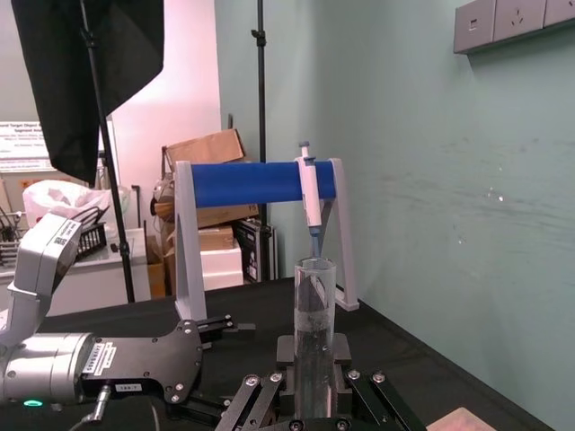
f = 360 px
From the viewpoint of this shot, is point (501, 336) under 1.7 meters away? Write 1 for yes and 0 for no.

1

Along the viewing direction, how far away is the tube located at (315, 313)? No need to be exact. Answer in a sentence.

From where the picture was taken, the tube located at (315, 313) is about 0.15 meters away.

What's the range from the camera to point (404, 268)? No need to be exact. Answer in a sentence.

The camera depth at point (404, 268) is 0.99 meters.

Who's closer to the camera, point (310, 148) or point (557, 210)? Answer in a sentence.

Depth-wise, of point (310, 148) and point (557, 210), the nearer is point (557, 210).

How far is the tube located at (315, 313) located from point (310, 148)? No need to be exact. Answer in a sentence.

Going straight from the tube located at (315, 313) to point (310, 148) covers 1.29 meters.

